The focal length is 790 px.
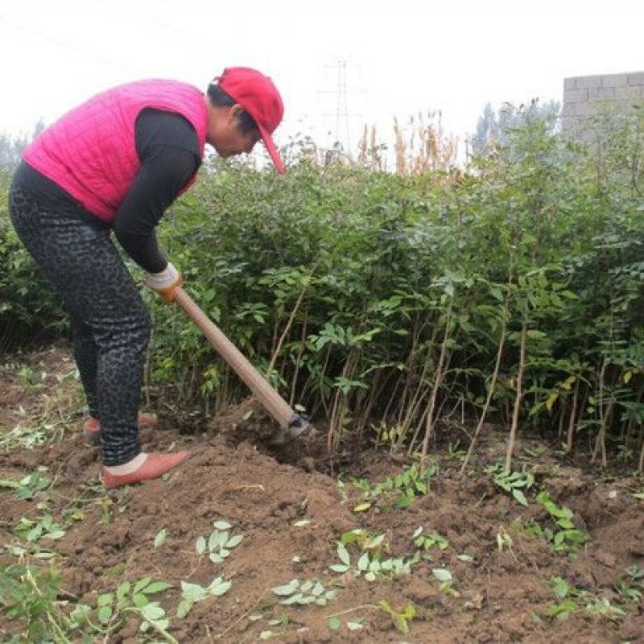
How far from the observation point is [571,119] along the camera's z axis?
4.18 metres

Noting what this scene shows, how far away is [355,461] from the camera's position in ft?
11.1

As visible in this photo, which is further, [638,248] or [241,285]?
[241,285]

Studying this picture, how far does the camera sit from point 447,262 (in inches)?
121

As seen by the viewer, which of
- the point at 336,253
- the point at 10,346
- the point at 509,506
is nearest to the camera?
the point at 509,506

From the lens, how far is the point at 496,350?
3.41 metres

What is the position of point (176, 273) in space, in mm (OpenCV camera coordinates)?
(-589, -198, 3191)

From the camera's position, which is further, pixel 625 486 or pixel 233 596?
pixel 625 486

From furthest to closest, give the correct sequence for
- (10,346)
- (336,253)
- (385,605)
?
1. (10,346)
2. (336,253)
3. (385,605)

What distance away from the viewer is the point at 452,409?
11.8ft

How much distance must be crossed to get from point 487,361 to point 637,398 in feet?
2.14

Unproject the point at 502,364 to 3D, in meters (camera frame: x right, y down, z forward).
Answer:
(0.80, 0.19, 3.46)

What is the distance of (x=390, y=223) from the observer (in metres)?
3.30

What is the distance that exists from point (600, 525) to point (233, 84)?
2079mm

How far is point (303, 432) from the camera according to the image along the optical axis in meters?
3.33

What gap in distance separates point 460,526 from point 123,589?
1.12 m

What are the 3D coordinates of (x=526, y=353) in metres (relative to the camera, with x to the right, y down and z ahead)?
(0.86, 0.13, 3.33)

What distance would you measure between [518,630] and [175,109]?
6.64 feet

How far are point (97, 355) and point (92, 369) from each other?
0.35 ft

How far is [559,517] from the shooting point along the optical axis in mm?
2732

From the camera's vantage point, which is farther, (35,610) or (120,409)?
(120,409)

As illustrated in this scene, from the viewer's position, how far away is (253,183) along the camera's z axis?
3.53 metres

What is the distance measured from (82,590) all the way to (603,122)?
2.59 meters
